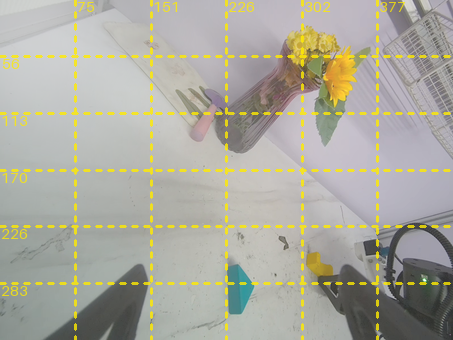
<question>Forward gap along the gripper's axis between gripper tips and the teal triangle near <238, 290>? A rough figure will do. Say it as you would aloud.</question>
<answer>eleven centimetres</answer>
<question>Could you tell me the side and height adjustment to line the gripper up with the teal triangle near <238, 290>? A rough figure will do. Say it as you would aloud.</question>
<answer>left one centimetre; down eighteen centimetres</answer>
